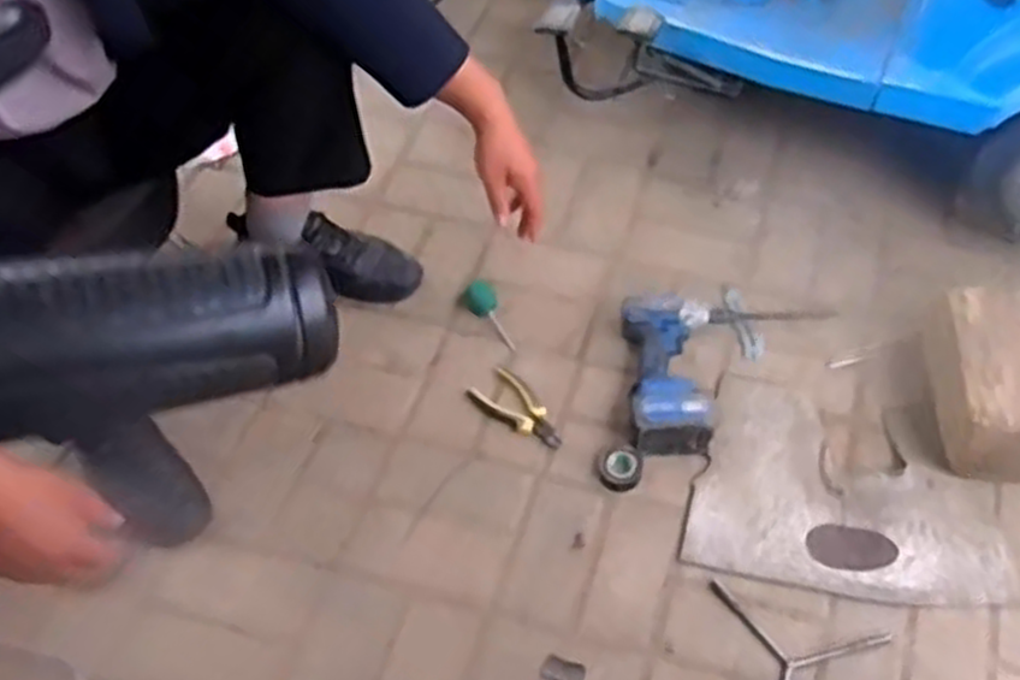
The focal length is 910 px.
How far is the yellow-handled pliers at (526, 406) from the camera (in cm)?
125.3
